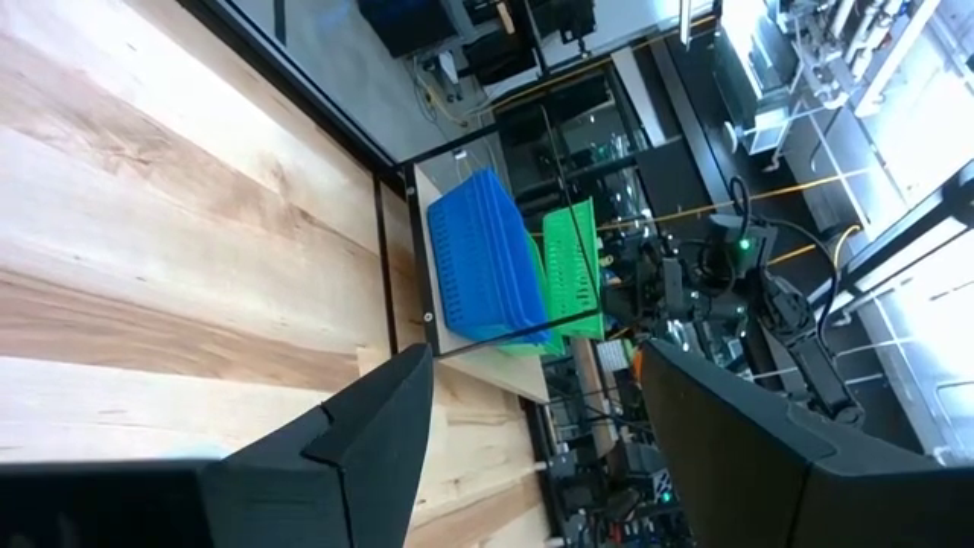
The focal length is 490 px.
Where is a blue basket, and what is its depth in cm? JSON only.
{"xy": [492, 299], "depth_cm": 41.5}
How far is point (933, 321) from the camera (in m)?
3.382
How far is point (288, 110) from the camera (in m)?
0.379
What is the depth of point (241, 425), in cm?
24.9
